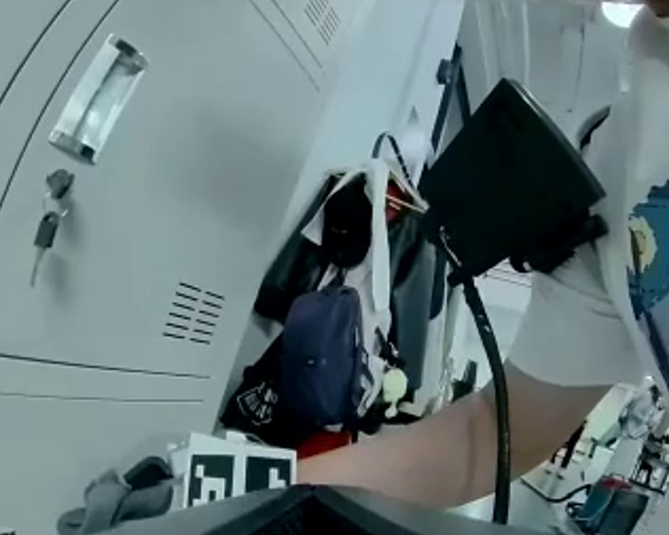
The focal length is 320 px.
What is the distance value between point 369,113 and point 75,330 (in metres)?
1.508

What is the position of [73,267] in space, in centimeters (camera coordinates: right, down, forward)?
(-20.0, -0.9, 20.5)

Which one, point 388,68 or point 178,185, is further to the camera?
point 388,68

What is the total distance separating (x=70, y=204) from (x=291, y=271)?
2.690ft

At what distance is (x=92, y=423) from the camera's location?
0.221m

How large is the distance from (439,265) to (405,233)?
0.184 meters

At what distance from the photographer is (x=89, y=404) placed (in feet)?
0.721

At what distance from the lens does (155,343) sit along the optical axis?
27.6cm

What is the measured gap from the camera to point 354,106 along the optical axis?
1.350 m

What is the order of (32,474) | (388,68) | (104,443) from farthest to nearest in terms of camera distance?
(388,68)
(104,443)
(32,474)

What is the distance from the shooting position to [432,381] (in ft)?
3.789

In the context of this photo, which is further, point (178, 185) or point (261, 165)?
point (261, 165)

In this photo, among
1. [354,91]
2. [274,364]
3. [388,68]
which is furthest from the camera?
[388,68]

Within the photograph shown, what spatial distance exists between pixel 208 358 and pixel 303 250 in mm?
726

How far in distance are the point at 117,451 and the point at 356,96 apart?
1.474 metres

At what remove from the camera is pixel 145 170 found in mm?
247

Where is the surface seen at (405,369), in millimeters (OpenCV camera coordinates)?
(243, 336, 1025)

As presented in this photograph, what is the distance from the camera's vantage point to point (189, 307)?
307 millimetres

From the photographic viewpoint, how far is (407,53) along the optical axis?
1.725 metres

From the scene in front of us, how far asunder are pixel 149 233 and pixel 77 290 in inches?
3.10

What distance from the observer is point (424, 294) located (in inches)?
45.36

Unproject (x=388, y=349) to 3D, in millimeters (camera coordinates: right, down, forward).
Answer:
(167, 248, 943)

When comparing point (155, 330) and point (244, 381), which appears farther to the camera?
point (244, 381)
